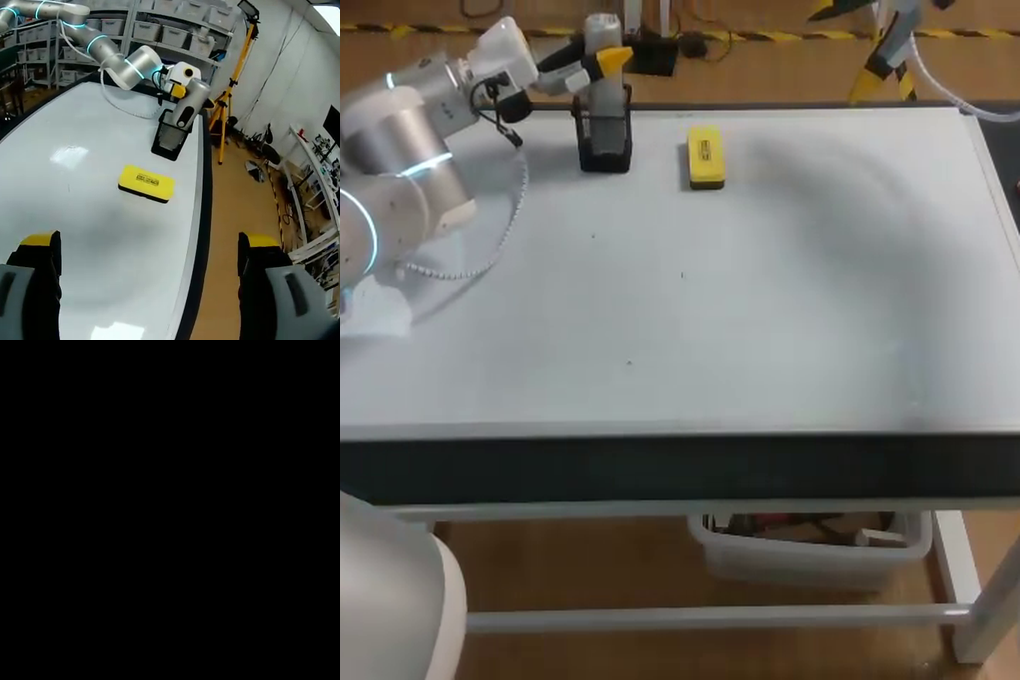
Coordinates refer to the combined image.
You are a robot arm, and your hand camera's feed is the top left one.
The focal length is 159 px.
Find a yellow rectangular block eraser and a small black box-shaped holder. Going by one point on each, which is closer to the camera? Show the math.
Yellow rectangular block eraser: at (145, 183), depth ≈ 31.0 cm
Small black box-shaped holder: at (170, 141), depth ≈ 37.5 cm
Compare the depths: 31.0 < 37.5
Answer: yellow rectangular block eraser
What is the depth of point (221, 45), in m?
1.504
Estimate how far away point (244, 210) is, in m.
1.348
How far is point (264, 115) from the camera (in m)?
2.006
